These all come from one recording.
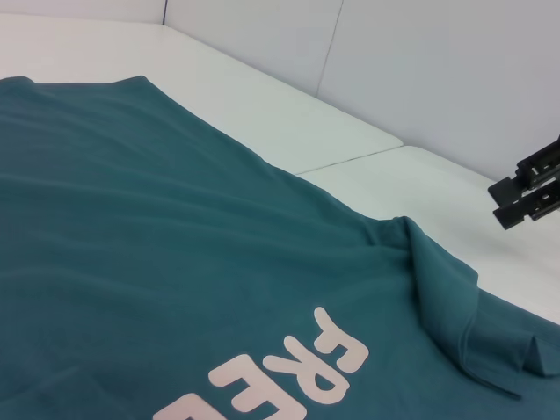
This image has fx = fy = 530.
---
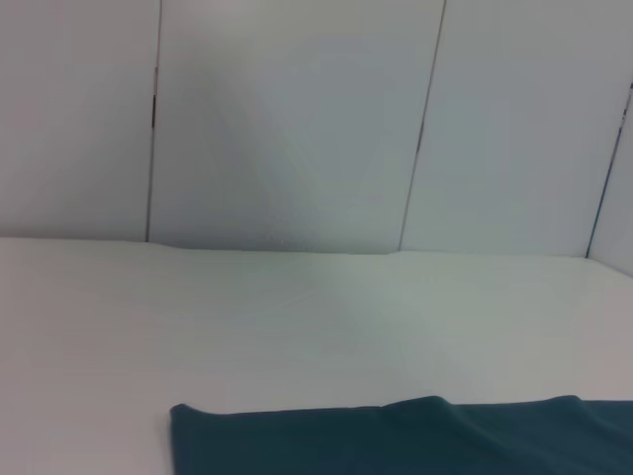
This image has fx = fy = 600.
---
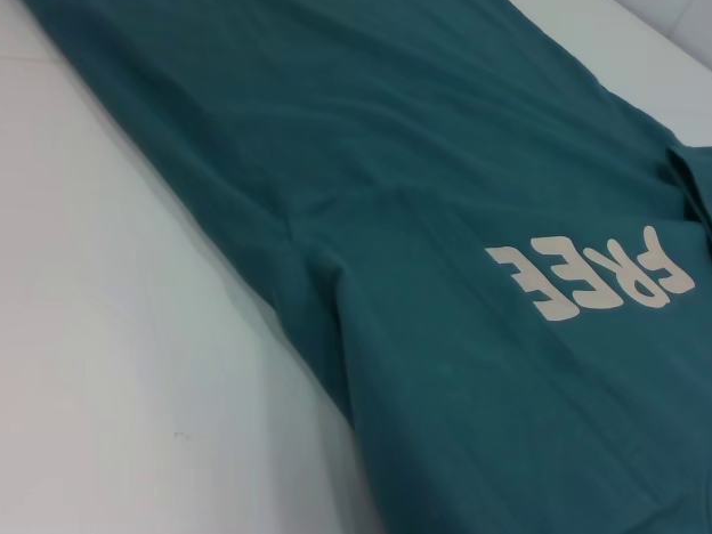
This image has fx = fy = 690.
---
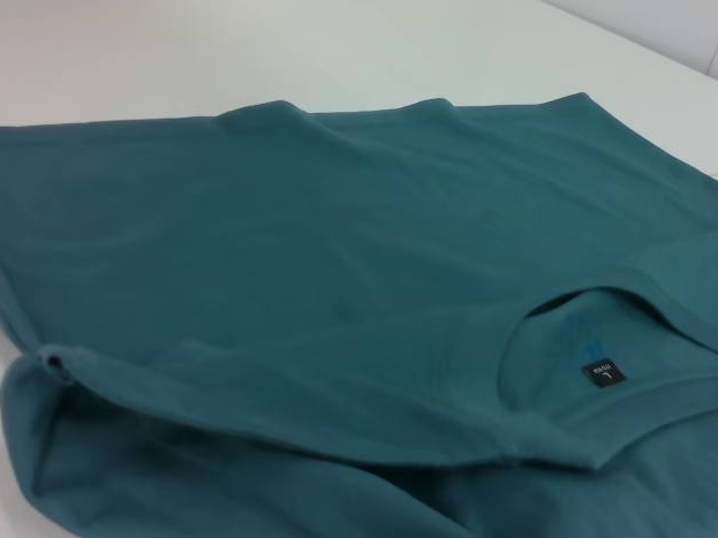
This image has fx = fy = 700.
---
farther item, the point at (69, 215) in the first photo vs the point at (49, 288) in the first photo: point at (69, 215) in the first photo
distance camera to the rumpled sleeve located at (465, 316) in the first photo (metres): 0.40
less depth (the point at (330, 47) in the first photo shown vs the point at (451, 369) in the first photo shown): point at (451, 369) in the first photo shown
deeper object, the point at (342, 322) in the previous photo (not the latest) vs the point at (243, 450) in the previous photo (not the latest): point at (342, 322) in the previous photo (not the latest)
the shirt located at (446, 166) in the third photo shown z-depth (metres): 0.42
